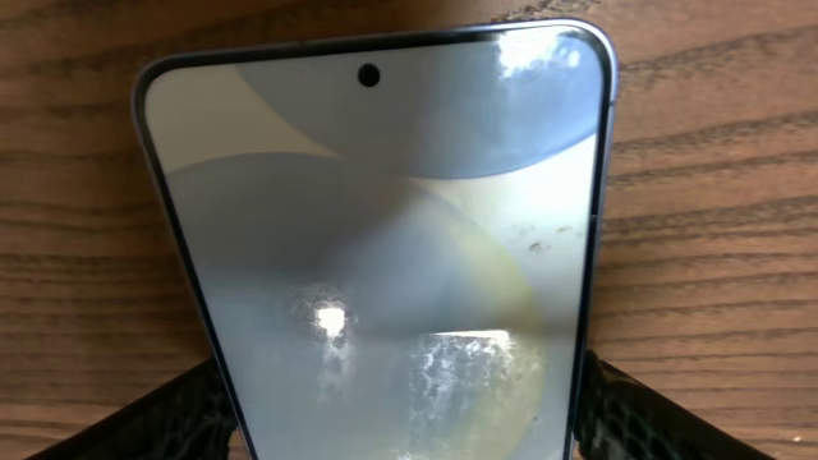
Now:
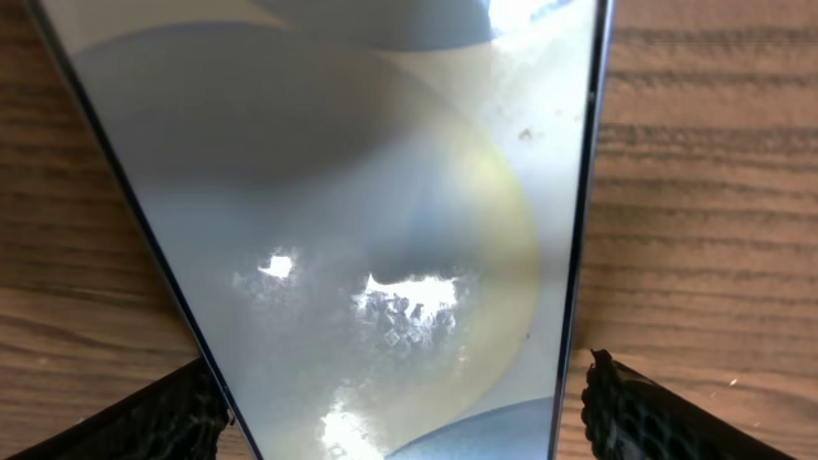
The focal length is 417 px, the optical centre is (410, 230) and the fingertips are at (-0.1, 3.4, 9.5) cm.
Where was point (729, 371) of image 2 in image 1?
[788, 427]
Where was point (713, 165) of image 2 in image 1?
[711, 240]
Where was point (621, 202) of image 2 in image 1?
[628, 282]
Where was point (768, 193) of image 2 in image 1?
[776, 257]
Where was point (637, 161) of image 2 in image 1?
[634, 247]
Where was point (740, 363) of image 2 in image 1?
[799, 419]
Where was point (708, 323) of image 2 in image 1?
[749, 383]
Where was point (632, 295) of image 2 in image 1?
[660, 363]
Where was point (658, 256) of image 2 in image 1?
[678, 324]
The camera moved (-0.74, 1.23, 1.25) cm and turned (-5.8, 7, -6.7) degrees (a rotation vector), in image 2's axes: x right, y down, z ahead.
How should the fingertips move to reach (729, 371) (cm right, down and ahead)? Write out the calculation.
Match in image 1: (788, 427)
Lens distortion: small
With the camera's turn undone = (788, 427) rotated by (5.8, -7, 6.7) degrees = (672, 397)
Shift in x = 672 - 729 = -57 px
Pixels from centre = 672 - 410 = 262 px
Depth = (focal length * move right - pixels from centre * move ahead) / shift = (417 * (-0.74) - 262 * 1.25) / (-57) = (-308.58 - 327.5) / (-57) = -636.08 / (-57) = 11.2 cm
Right of the camera = (x - centre x) * depth / focal length = (729 - 410) * 11.2 / 417 = 8.6 cm
Down from the camera = (y - centre y) * depth / focal length = (371 - 230) * 11.2 / 417 = 3.8 cm
Offset = (right, down, depth) - fingertips = (8.6, 3.8, 11.2) - (-0.1, 3.4, 9.5) = (8.7, 0.4, 1.7) cm
Between the fingers? no
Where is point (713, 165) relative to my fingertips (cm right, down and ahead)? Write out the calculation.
Match in image 1: (711, 240)
Lens distortion: small
With the camera's turn undone = (711, 240) rotated by (5.8, -7, 6.7) degrees = (639, 228)
Shift in x = 639 - 713 = -74 px
Pixels from centre = 639 - 410 = 229 px
Depth = (focal length * move right - pixels from centre * move ahead) / shift = (417 * (-0.74) - 229 * 1.25) / (-74) = (-308.58 - 286.25) / (-74) = -594.83 / (-74) = 8.0 cm
Right of the camera = (x - centre x) * depth / focal length = (713 - 410) * 8.0 / 417 = 5.8 cm
Down from the camera = (y - centre y) * depth / focal length = (165 - 230) * 8.0 / 417 = -1.2 cm
Offset = (right, down, depth) - fingertips = (5.8, -1.2, 8.0) - (-0.1, 3.4, 9.5) = (5.9, -4.6, -1.5) cm
Between the fingers? no
